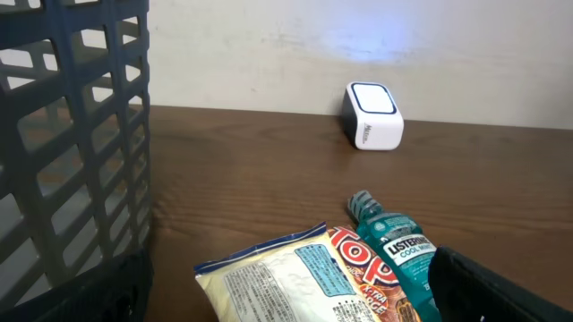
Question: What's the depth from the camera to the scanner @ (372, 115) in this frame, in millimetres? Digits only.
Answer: 482

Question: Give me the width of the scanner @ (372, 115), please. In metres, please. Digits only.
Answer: 0.120

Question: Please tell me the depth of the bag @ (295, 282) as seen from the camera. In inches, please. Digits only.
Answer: 8.8

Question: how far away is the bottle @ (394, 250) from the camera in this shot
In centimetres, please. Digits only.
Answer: 27.8

